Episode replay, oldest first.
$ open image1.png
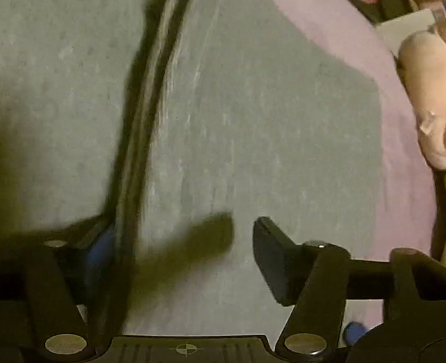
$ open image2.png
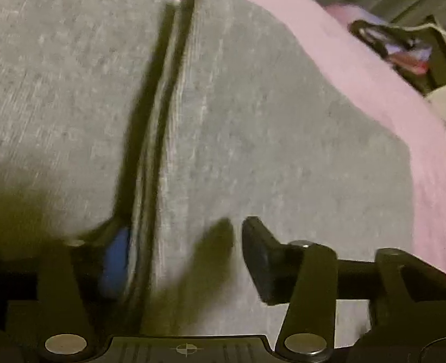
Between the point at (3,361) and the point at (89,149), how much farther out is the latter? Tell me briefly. Around 94 millimetres deeper.
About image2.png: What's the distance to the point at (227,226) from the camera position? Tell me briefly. Close to 162 millimetres.
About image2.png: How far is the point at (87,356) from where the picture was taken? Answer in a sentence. I'd say 63 millimetres.
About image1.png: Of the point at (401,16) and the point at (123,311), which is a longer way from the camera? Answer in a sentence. The point at (401,16) is the more distant one.
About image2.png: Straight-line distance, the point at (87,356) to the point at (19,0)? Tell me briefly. Close to 141 millimetres.
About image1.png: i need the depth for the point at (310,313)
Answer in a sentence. I'd estimate 77 millimetres.
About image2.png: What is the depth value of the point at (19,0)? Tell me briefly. Depth: 139 millimetres.
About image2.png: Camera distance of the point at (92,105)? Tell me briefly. About 155 millimetres.
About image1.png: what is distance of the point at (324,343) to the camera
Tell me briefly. Maybe 68 millimetres.
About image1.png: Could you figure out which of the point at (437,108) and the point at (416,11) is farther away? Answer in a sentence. It's the point at (416,11).
